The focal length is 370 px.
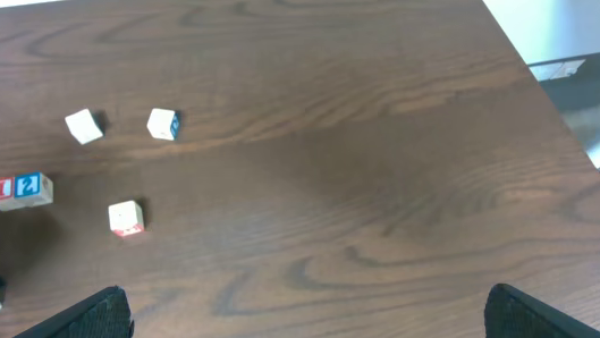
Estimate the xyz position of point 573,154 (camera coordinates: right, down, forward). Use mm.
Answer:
(412, -21, 548)

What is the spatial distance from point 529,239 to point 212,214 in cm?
42.0

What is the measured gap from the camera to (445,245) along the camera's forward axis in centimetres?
47.3

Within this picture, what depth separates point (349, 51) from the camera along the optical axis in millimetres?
617

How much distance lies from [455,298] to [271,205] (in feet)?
0.840

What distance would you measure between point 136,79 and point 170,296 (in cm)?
33.3

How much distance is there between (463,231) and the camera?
1.584ft

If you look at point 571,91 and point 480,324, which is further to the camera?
point 571,91

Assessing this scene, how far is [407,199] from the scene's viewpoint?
19.70 inches

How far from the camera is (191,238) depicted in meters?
0.458

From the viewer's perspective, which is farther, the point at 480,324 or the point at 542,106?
the point at 542,106

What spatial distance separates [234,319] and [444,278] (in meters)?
0.261

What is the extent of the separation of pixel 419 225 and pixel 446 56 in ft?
1.031

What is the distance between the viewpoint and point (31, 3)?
62.7 cm

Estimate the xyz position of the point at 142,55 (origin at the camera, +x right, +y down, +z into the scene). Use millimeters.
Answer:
(-251, -181, 589)

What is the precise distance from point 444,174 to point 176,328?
0.402 meters

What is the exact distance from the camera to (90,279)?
1.410ft

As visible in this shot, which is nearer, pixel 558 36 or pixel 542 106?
pixel 542 106

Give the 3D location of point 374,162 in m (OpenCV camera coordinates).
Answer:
(0.106, -0.009, 0.523)

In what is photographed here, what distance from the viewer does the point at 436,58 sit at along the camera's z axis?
0.622 metres

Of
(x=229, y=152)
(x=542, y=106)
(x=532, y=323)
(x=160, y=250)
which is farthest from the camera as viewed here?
(x=542, y=106)

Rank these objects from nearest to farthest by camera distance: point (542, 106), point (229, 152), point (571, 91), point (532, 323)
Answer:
1. point (532, 323)
2. point (229, 152)
3. point (542, 106)
4. point (571, 91)

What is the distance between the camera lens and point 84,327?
8.0 centimetres
